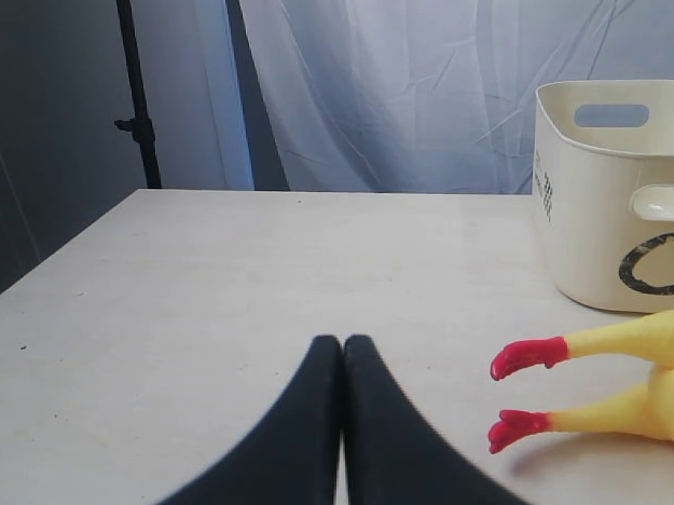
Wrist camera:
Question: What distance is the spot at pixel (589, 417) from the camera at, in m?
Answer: 0.334 metres

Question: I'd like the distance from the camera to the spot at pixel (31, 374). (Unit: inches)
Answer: 17.0 inches

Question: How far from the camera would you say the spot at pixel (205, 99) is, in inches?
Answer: 43.3 inches

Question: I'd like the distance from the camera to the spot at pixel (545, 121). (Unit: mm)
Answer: 492 millimetres

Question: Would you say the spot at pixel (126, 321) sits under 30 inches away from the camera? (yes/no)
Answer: Yes

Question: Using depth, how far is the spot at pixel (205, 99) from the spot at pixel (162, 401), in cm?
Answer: 83.6 centimetres

